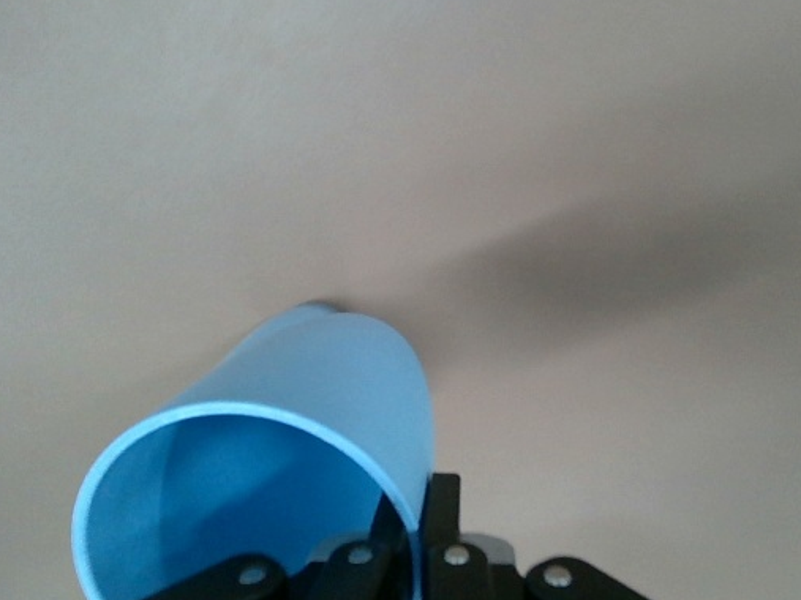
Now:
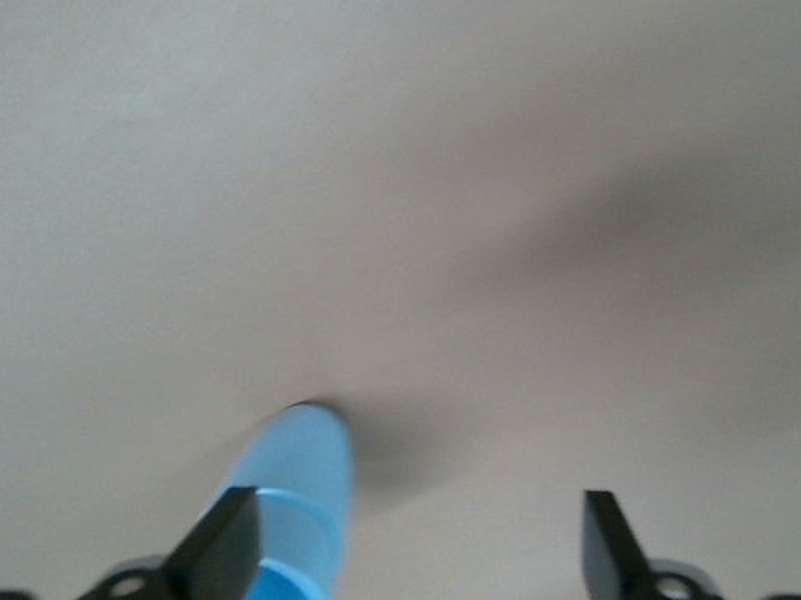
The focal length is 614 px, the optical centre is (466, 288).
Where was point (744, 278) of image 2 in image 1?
[786, 192]
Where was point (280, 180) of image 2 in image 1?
[306, 53]
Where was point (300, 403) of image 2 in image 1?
[310, 302]
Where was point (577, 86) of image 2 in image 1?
out of view
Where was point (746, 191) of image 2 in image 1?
[794, 94]
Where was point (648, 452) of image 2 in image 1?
[671, 379]
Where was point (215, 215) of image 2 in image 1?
[238, 87]
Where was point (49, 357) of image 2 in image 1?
[64, 231]
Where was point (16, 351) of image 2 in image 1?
[32, 222]
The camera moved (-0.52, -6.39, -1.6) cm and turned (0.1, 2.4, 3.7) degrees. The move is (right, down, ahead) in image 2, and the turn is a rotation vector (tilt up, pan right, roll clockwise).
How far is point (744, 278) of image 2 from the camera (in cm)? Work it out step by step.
Match in image 1: (786, 192)
Lens distortion: small
Corrected for the turn = (786, 192) rotated by (-0.1, -2.4, -3.7) degrees = (747, 176)
Parallax in y = 176 - 278 = -102 px
Pixels from centre = 176 - 288 = -112 px
Depth = (focal length × move down - pixels from centre × move ahead) / parallax = (614 × (-6.39) - (-112) × (-1.6)) / (-102) = (-3923.46 - 179.2) / (-102) = -4102.66 / (-102) = 40.2 cm
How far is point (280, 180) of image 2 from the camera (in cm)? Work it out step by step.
Match in image 1: (306, 53)
Lens distortion: small
Corrected for the turn = (306, 53) rotated by (-0.1, -2.4, -3.7) degrees = (263, 63)
Parallax in y = 63 - 180 = -117 px
Pixels from centre = 63 - 288 = -225 px
Depth = (focal length × move down - pixels from centre × move ahead) / parallax = (614 × (-6.39) - (-225) × (-1.6)) / (-117) = (-3923.46 - 360) / (-117) = -4283.46 / (-117) = 36.6 cm
